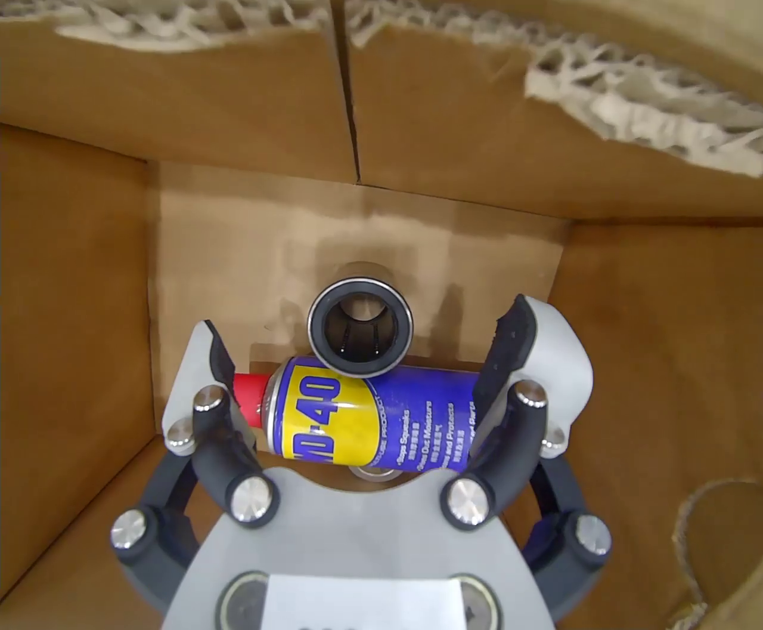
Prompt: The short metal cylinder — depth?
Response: 18.0 cm.

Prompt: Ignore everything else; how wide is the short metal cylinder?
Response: 5.1 cm.

